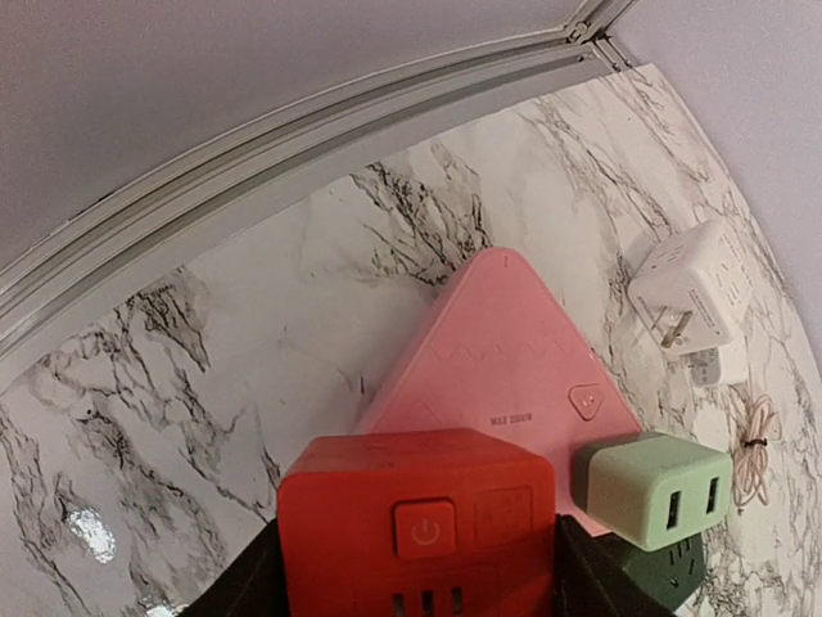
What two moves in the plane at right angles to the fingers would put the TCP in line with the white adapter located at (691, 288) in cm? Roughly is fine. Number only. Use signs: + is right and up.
[+15, +2]
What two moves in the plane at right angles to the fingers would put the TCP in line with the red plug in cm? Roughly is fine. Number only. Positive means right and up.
[+0, +2]
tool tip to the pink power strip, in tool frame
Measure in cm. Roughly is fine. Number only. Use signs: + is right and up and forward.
[+3, +1, +6]
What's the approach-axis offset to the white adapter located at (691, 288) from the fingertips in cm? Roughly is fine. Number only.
13
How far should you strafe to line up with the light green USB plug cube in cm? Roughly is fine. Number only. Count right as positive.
+7
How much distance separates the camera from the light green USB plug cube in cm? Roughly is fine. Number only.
11
